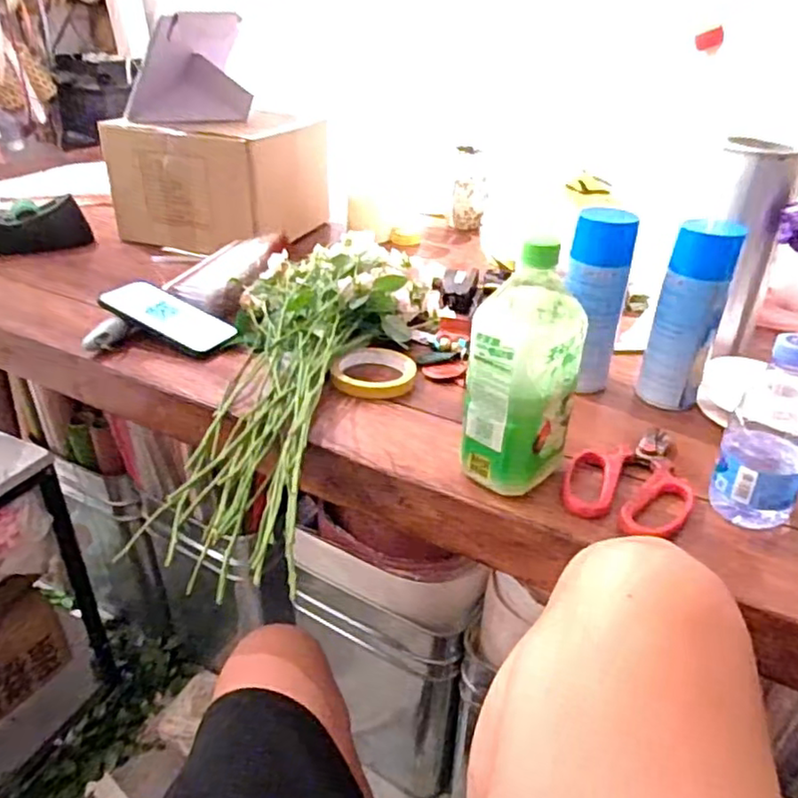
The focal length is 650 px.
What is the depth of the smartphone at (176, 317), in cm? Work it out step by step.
Edges: (113, 289), (223, 345)
Actual size across the line of sight ≈ 15.4 cm
Size in pixels = √((223 − 113)² + (345 − 289)²) = 123 px
Depth = focal length × actual size / size in pixels = 650 × 15.4 / 123 = 81.4 cm
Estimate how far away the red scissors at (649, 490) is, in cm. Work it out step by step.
Edges: (561, 493), (694, 494)
Actual size across the line of sight ≈ 12.1 cm
Size in pixels = √((694 − 561)² + (494 − 493)²) = 133 px
Depth = focal length × actual size / size in pixels = 650 × 12.1 / 133 = 59.1 cm
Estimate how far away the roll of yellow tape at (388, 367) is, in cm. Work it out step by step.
Edges: (330, 373), (417, 373)
Actual size across the line of sight ≈ 9.8 cm
Size in pixels = 417 − 330 = 87 px
Depth = focal length × actual size / size in pixels = 650 × 9.8 / 87 = 73.2 cm
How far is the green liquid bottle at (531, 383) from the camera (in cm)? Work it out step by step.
Edges: (548, 238), (497, 494)
Actual size across the line of sight ≈ 21.7 cm
Size in pixels = √((548 − 497)² + (494 − 238)²) = 261 px
Depth = focal length × actual size / size in pixels = 650 × 21.7 / 261 = 54.0 cm
